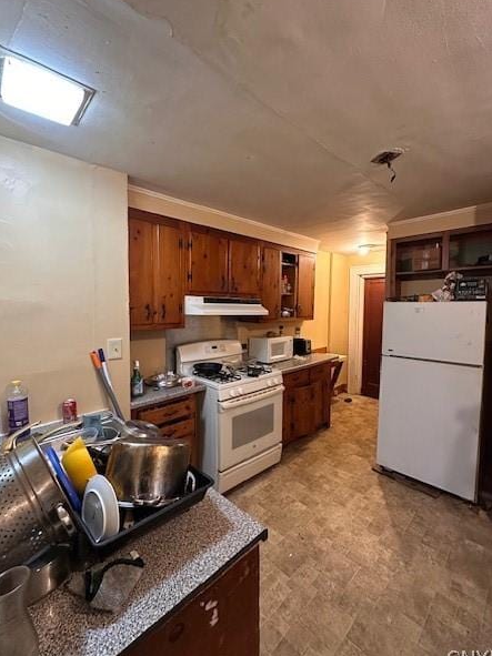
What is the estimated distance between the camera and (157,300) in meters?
2.29

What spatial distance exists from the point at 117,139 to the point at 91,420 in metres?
1.51

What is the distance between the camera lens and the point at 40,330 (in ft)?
5.48

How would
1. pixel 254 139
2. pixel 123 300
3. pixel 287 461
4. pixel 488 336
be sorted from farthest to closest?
pixel 287 461
pixel 488 336
pixel 123 300
pixel 254 139

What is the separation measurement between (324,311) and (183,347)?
265 cm

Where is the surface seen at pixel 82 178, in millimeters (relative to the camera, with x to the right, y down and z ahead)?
(-974, -896, 1760)

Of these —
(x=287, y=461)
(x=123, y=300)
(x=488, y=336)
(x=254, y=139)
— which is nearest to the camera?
(x=254, y=139)

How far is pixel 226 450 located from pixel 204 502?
1.43 m

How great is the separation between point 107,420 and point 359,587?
1649mm

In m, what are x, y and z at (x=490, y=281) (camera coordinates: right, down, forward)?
(2.08, -0.40, 2.53)

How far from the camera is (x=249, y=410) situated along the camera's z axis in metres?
2.52

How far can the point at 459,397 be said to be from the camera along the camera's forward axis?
2.26 metres

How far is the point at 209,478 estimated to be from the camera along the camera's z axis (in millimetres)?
934

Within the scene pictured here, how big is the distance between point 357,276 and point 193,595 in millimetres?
4761

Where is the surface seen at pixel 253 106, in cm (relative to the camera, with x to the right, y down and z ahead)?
(3, -93, 123)

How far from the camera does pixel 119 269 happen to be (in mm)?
1944

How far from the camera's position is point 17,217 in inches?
61.4

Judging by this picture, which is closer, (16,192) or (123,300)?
(16,192)

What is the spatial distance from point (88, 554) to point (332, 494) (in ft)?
7.19

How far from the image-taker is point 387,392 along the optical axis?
2.64m

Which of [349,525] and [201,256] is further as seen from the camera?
[201,256]

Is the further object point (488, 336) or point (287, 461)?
point (287, 461)

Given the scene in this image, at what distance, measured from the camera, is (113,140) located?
1.52 m
